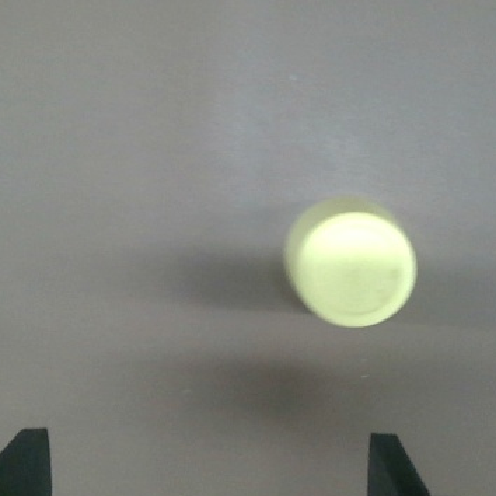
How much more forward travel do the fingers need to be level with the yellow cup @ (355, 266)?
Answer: approximately 3.9 in
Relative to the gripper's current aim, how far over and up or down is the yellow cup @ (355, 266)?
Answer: right by 2.4 in, up by 1.6 in
